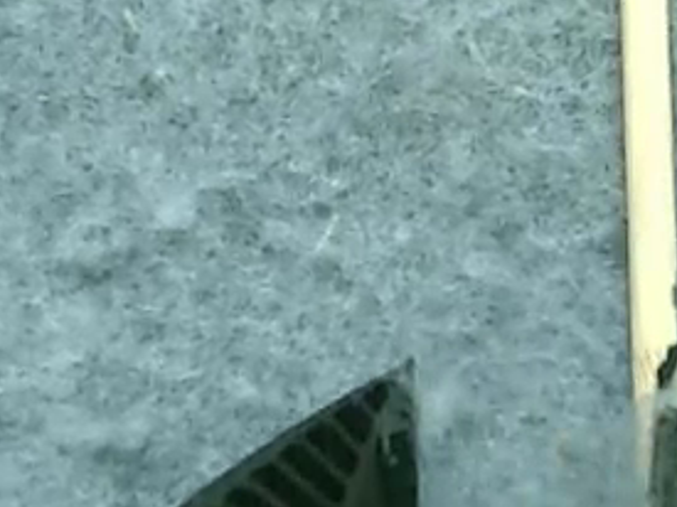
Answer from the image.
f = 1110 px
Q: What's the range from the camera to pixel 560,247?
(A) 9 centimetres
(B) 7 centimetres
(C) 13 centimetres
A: C
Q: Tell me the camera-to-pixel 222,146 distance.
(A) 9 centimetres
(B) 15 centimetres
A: B
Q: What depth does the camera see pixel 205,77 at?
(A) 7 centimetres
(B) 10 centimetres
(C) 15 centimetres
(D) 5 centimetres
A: C
